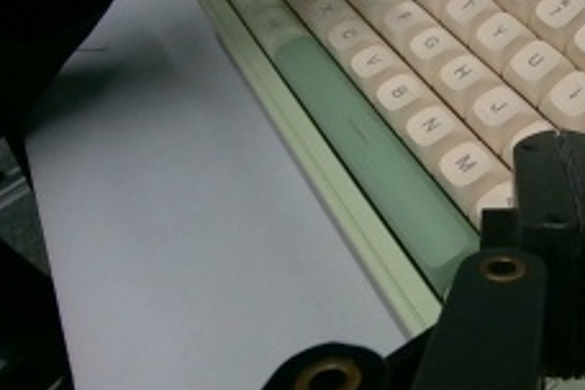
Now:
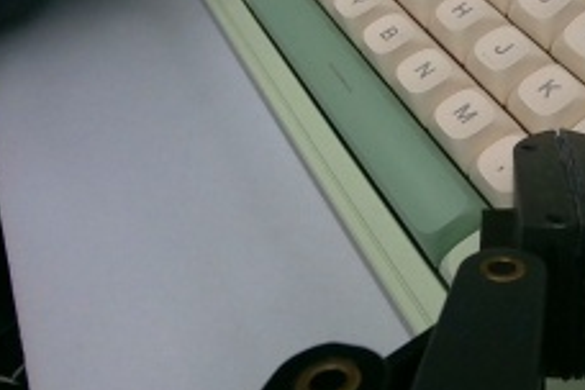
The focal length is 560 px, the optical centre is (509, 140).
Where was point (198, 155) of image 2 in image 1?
[227, 196]
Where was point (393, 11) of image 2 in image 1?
[404, 72]
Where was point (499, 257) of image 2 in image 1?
on the gripper
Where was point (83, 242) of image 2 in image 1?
[123, 275]
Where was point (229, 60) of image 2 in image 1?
[253, 109]
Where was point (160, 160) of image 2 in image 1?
[192, 200]
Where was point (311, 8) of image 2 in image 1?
[330, 68]
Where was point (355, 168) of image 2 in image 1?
[370, 210]
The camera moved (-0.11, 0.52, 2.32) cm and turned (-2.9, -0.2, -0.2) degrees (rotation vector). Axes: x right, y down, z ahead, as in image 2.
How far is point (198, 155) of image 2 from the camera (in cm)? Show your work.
Same point in image 1: (227, 196)
Lens distortion: small
With the camera's turn undone = (227, 196) rotated by (2.9, 0.2, 0.2) degrees = (230, 166)
Shift in x = 230 - 198 = 32 px
Pixels from centre = 230 - 509 = -279 px
Depth = (focal length * move right - pixels from centre * move ahead) / shift = (560 * (-0.11) - (-279) * 2.32) / 32 = (-61.6 - (-647.28)) / 32 = 585.68 / 32 = 18.3 cm
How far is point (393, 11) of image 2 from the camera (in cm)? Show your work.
Same point in image 1: (404, 72)
Lens distortion: small
With the camera's turn undone = (404, 72) rotated by (2.9, 0.2, 0.2) degrees = (406, 43)
Shift in y = 43 - 11 = 32 px
Pixels from centre = 43 - 140 = -97 px
Depth = (focal length * move down - pixels from centre * move ahead) / shift = (560 * 0.52 - (-97) * 2.32) / 32 = (291.2 - (-225.04)) / 32 = 516.24 / 32 = 16.1 cm
